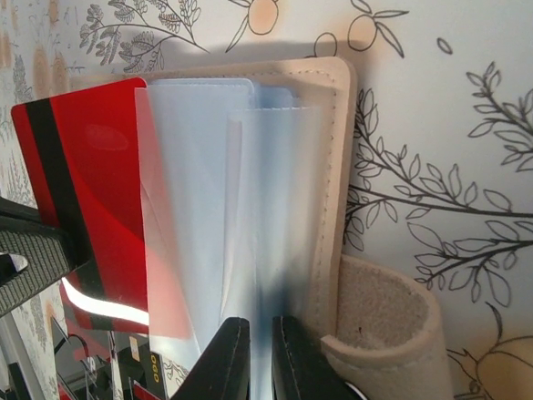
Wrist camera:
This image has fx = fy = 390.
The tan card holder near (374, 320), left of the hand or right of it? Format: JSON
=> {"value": "right"}
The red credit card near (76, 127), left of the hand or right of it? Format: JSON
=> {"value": "left"}
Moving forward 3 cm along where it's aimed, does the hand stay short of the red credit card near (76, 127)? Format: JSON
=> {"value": true}
